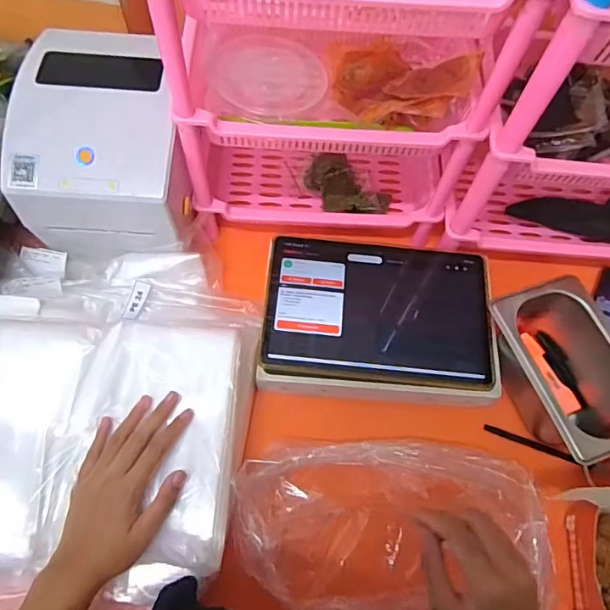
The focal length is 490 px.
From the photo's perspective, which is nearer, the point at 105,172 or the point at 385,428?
the point at 105,172

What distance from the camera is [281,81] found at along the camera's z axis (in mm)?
539

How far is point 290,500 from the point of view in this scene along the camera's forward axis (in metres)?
0.50

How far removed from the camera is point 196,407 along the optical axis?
460mm

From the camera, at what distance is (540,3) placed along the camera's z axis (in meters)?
0.35

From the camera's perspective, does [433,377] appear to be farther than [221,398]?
Yes

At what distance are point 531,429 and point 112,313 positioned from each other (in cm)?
48.5

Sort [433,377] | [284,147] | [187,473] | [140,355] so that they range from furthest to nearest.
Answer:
[284,147], [433,377], [140,355], [187,473]

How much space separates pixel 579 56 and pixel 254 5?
24.9cm

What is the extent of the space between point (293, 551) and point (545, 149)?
1.520 feet

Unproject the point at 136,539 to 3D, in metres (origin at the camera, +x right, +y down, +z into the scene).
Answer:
(-0.144, 0.201, 0.406)

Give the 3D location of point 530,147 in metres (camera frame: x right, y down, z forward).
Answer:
(0.218, -0.151, 0.479)

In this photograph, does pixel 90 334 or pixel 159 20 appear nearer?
pixel 159 20

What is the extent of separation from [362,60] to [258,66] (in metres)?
0.12

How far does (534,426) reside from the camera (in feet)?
1.76

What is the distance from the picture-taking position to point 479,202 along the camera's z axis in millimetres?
526

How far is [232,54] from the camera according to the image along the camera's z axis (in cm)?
53.1

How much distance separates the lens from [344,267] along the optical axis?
0.57 meters

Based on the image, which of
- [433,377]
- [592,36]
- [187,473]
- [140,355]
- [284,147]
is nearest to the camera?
[592,36]

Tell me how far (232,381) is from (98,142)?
280 mm

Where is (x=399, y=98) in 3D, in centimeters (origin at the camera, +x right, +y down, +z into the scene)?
(9.4, -20.7, 49.8)

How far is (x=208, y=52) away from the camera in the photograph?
0.52m

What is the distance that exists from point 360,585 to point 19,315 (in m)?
0.44
